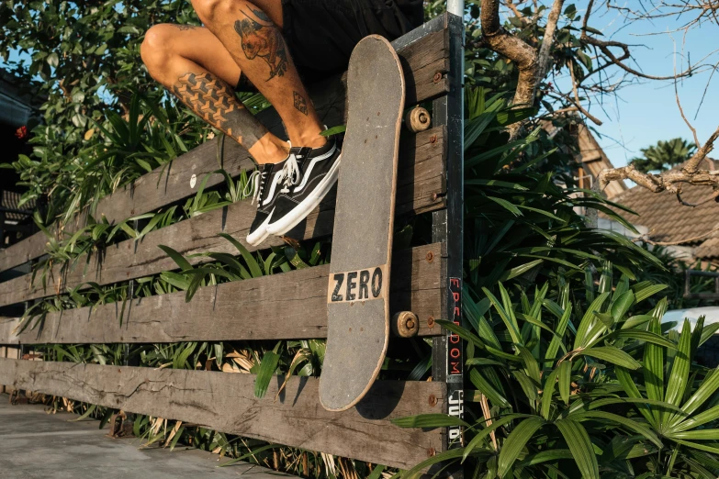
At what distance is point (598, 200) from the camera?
2.58 m

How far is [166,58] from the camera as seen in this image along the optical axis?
263 centimetres

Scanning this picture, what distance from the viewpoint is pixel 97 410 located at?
4.39 metres

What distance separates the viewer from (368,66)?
215 centimetres

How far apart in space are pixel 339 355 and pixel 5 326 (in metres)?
5.04

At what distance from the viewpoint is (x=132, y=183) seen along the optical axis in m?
3.98

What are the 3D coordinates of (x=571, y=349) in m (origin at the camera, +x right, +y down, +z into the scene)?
(0.61, 0.32, 2.05)

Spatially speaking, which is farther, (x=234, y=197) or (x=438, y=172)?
(x=234, y=197)

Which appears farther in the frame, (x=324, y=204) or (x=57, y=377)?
(x=57, y=377)

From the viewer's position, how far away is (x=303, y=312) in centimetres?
234

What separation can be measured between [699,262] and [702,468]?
807 centimetres

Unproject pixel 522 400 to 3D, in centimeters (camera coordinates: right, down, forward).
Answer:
(43, 42, 187)

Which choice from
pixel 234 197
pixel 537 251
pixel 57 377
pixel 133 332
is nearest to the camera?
pixel 537 251

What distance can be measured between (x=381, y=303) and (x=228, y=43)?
3.18 feet

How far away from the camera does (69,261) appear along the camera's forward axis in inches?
183

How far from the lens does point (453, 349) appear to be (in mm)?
1852

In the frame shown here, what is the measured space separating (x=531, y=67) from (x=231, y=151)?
1.52 m

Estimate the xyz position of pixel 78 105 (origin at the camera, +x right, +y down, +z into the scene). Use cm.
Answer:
(-202, -96, 510)

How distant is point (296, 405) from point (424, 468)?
2.25ft

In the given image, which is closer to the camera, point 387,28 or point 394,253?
point 394,253

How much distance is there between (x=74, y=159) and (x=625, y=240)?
13.0 ft

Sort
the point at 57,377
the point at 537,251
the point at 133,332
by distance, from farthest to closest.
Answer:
the point at 57,377, the point at 133,332, the point at 537,251

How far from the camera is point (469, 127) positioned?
7.74 ft
